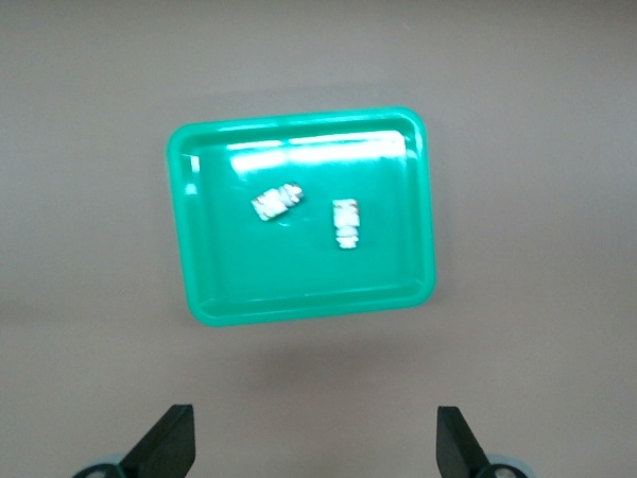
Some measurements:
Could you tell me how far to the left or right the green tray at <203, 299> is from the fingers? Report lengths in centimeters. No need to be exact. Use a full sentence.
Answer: For the fingers to line up with the green tray at <203, 299>, the hand should shift 18 cm to the left.
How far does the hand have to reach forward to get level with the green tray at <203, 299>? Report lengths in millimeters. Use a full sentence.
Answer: The green tray at <203, 299> lies ahead of the gripper tips, along the gripper axis, by 387 mm.
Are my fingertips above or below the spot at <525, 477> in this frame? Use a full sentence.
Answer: The fingertips appear above the spot at <525, 477> in the frame.
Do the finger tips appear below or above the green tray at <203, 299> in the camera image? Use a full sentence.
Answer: In the camera image, the finger tips are below the green tray at <203, 299>.
